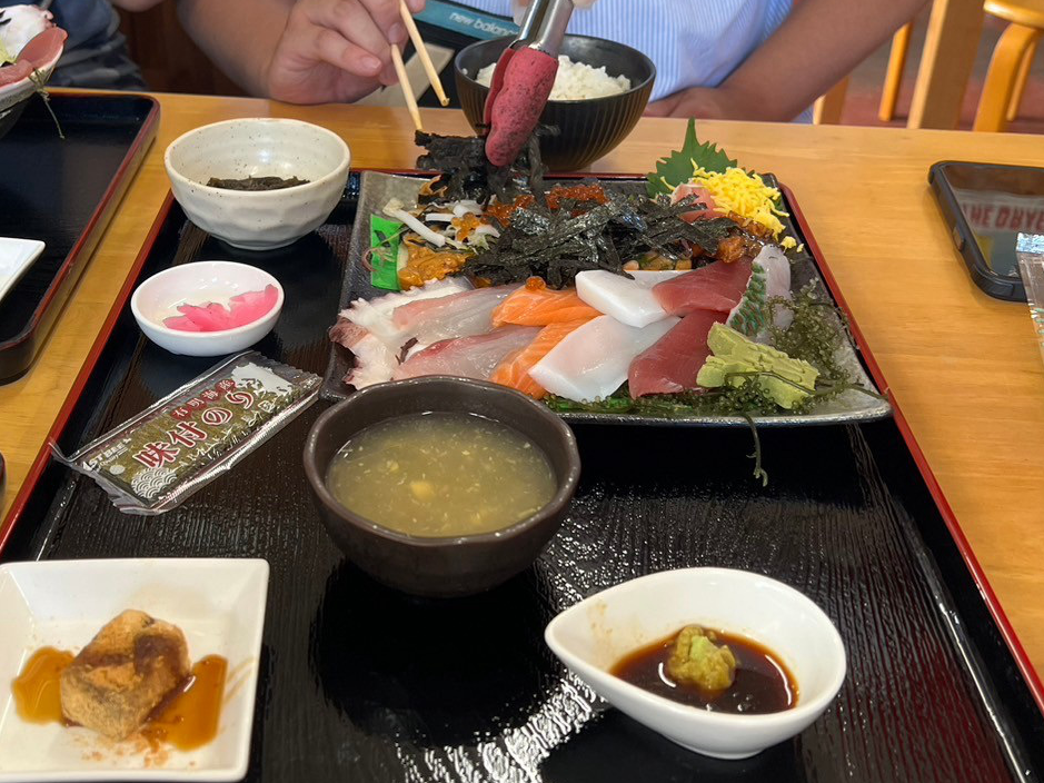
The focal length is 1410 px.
Q1. Length of the small white bowl @ (712, 610) (longest side)?
A1. 98 mm

Q2. Give the depth of the small white bowl @ (712, 610) relative to the camera.
A2. 477 mm

Q3. distance from camera to the small white dish @ (68, 626)?
A3. 476 mm

Q4. What is the Euclidean distance between the black lacquer tray @ (491, 672) and the small white bowl @ (712, 610)?
A4. 77 mm

